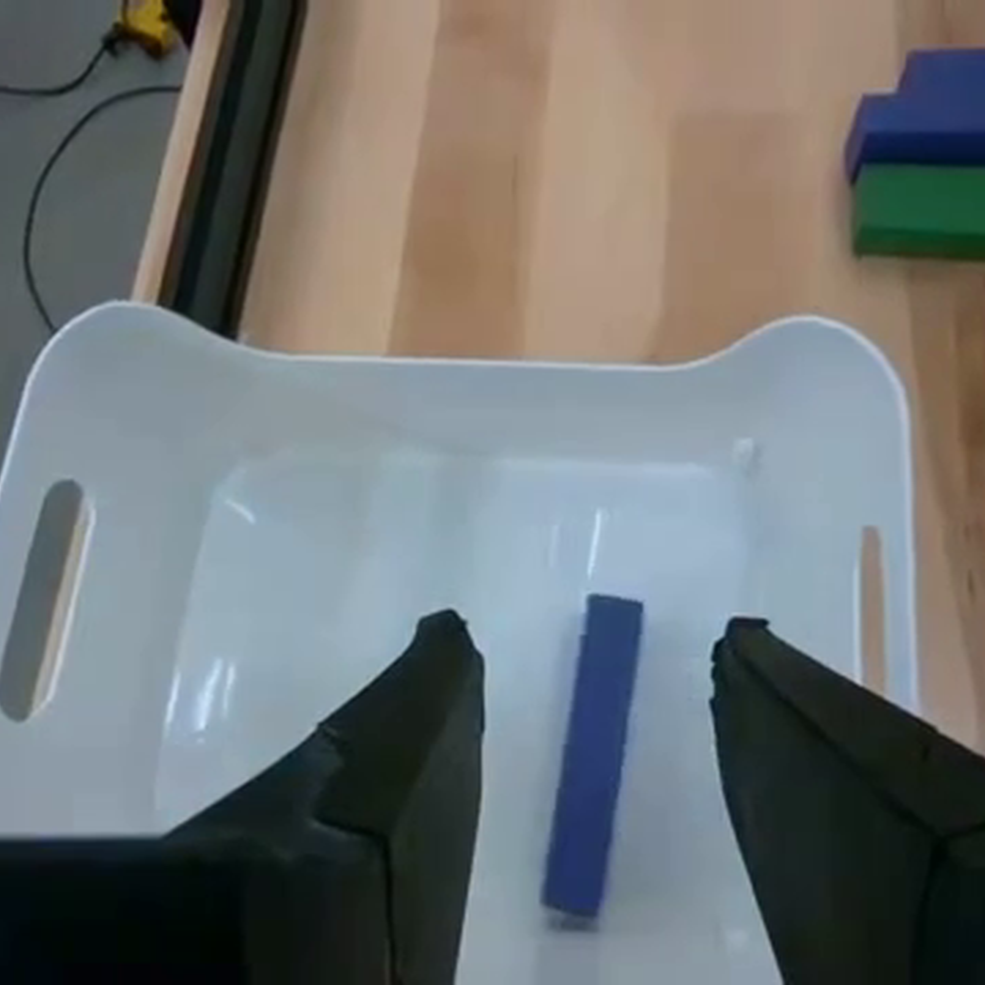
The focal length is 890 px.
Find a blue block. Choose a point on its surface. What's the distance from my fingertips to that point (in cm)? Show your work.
Where the fingertips would meet: pixel (601, 655), depth ≈ 11.0 cm
Blue block: pixel (581, 833), depth ≈ 21.4 cm
Forward = object depth - fingertip depth = 21.4 - 11.0 = 10.4 cm
Right of the fingertips ≈ 0.5 cm
Down from the fingertips ≈ 6.1 cm
Distance = sqrt(forward^2 + right^2 + down^2) = sqrt(10.4^2 + 0.5^2 + 6.1^2) = 12.1 cm
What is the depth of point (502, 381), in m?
0.223
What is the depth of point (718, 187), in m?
0.291
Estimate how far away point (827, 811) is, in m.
0.073
